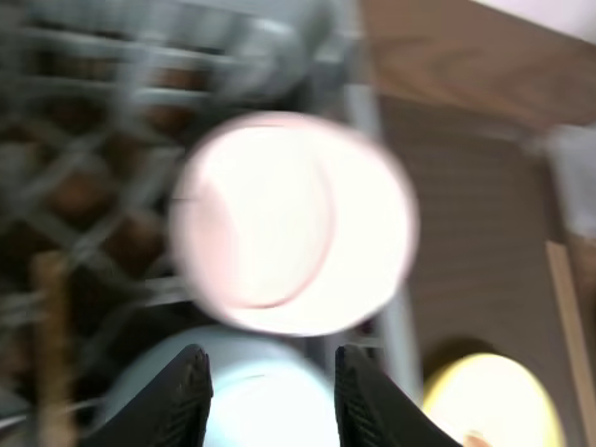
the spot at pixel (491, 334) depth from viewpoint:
39 centimetres
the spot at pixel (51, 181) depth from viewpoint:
21 centimetres
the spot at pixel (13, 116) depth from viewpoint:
21 centimetres
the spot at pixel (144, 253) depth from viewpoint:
23 centimetres
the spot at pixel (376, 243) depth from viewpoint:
18 centimetres
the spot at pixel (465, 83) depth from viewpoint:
45 centimetres
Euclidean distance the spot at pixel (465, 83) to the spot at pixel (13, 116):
42 centimetres
